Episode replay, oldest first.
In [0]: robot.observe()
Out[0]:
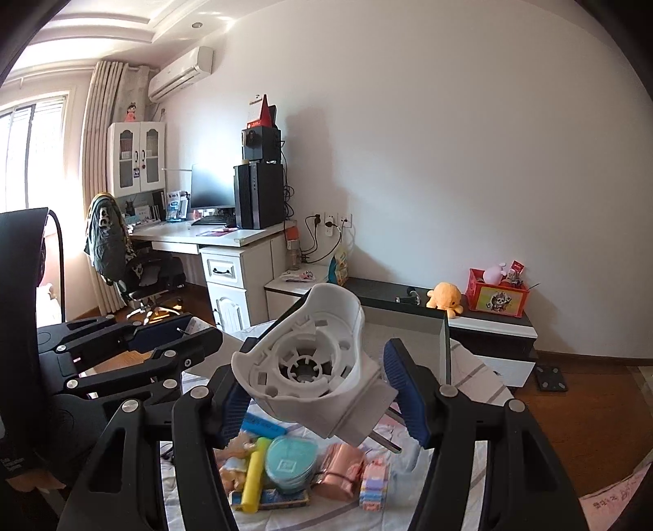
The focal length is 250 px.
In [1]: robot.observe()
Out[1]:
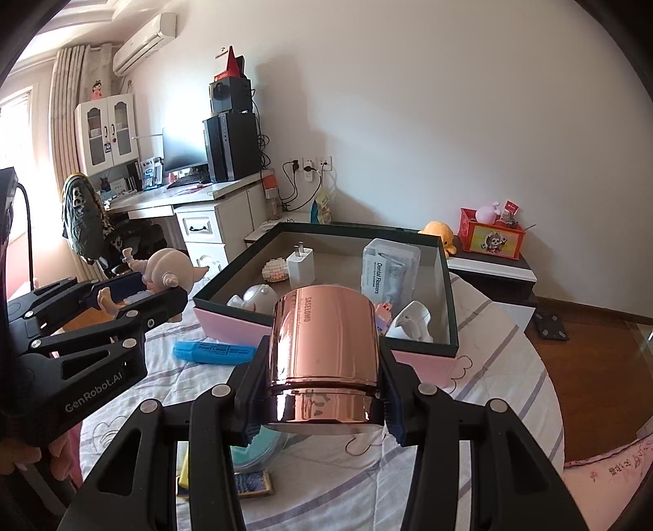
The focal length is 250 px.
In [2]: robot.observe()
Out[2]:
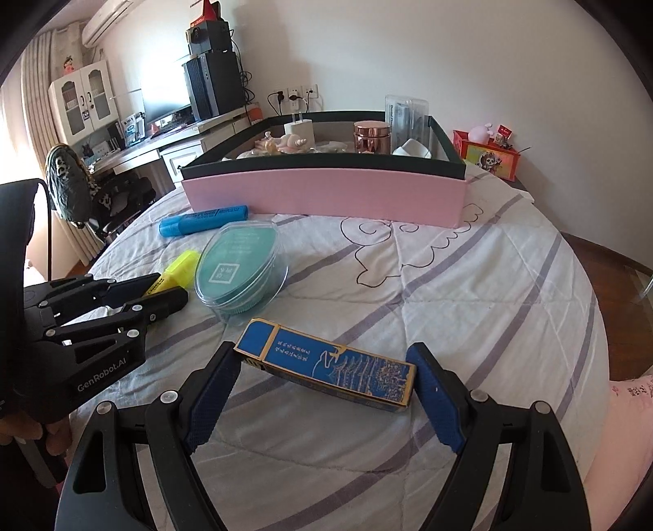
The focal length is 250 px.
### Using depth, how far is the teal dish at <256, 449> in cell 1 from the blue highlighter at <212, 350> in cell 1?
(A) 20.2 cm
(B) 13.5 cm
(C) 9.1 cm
(B)

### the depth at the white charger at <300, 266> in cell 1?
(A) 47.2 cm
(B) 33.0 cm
(B)

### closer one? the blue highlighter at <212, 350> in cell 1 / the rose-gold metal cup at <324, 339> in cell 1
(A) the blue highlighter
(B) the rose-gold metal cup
(B)

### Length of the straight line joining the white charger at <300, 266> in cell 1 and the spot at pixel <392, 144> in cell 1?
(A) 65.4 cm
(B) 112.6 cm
(B)

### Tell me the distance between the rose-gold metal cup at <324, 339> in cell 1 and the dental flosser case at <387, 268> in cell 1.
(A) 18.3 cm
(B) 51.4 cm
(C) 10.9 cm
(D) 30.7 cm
(A)

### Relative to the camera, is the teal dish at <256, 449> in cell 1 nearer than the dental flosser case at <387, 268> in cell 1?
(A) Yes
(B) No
(A)

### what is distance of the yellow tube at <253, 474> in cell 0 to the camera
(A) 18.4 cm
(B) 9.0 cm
(A)

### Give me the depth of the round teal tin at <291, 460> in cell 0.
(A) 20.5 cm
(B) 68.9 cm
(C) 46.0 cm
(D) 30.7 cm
(A)

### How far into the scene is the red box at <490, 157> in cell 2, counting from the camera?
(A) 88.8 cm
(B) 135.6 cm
(A)

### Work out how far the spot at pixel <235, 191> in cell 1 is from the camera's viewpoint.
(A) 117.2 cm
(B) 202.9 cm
(A)

